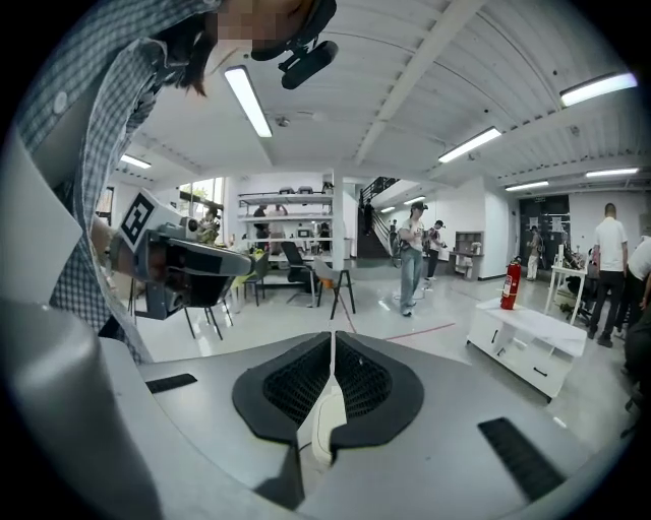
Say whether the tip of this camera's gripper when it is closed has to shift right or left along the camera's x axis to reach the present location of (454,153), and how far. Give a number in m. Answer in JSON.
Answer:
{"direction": "right", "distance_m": 1.994}

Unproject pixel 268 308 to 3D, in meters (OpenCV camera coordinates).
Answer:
(-0.982, 0.737, 2.198)

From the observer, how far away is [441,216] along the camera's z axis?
14.309 ft

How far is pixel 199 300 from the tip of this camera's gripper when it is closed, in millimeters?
186

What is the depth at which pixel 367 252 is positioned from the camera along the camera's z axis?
5.957m

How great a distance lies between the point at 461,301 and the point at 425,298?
2.100 ft

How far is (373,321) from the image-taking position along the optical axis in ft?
5.993

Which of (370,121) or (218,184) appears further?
(218,184)

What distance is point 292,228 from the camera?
11.458 ft

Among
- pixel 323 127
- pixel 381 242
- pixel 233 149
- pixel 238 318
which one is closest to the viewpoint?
pixel 238 318

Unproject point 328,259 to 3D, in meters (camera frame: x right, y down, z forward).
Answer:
(-0.092, -0.015, 3.379)

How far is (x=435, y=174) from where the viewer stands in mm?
3214

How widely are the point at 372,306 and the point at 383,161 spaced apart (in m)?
3.325

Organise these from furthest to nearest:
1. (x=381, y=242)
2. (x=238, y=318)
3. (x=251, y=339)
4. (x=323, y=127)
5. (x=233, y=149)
(x=381, y=242)
(x=233, y=149)
(x=323, y=127)
(x=238, y=318)
(x=251, y=339)

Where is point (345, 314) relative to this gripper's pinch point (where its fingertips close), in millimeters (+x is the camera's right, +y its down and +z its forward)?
(187, 695, 1942)

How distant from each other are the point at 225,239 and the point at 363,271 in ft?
26.182

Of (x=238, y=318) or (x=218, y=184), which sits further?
(x=218, y=184)

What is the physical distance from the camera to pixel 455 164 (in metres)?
2.686

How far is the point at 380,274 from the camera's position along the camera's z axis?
3.940 metres

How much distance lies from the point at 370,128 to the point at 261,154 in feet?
7.836

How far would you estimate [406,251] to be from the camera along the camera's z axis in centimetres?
198.9

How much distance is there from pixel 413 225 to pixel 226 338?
264.3 centimetres

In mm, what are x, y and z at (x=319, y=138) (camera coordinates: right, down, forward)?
(-235, -2307, 2466)

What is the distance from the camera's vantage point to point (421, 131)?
1.930m

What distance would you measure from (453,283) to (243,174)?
574.8 centimetres

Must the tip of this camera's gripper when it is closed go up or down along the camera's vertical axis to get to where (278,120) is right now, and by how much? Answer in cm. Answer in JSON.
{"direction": "up", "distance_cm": 184.1}
